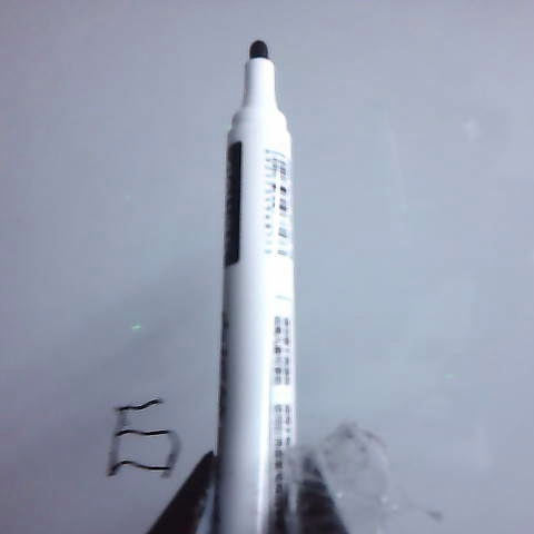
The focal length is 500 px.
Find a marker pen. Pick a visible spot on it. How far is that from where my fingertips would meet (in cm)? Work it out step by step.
Where the fingertips would meet: pixel (260, 462), depth ≈ 9.6 cm
Marker pen: pixel (258, 416), depth ≈ 9.1 cm
Forward = object depth - fingertip depth = 9.1 - 9.6 = -0.5 cm
Right of the fingertips ≈ 0.0 cm
Down from the fingertips ≈ -1.0 cm
Distance = sqrt(forward^2 + right^2 + down^2) = sqrt((-0.5)^2 + 0.0^2 + (-1.0)^2) = 1.1 cm
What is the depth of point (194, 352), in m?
0.312
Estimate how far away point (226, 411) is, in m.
0.094
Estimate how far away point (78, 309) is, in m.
0.329
